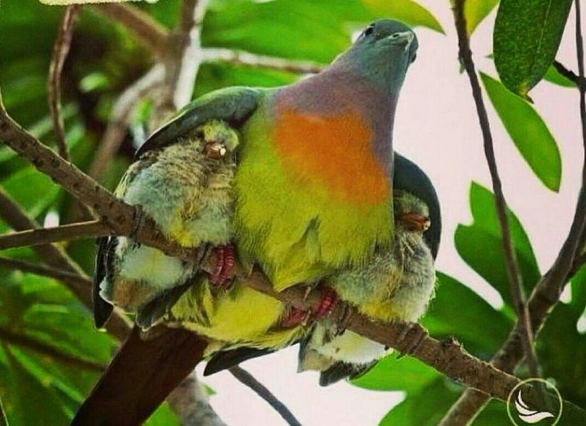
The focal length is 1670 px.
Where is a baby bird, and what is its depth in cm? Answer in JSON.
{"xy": [383, 285], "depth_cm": 85.2}
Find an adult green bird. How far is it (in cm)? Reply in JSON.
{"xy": [310, 160], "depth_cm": 83.4}
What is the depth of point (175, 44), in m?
1.134
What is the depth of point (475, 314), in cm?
105.2
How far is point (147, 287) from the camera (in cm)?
87.7
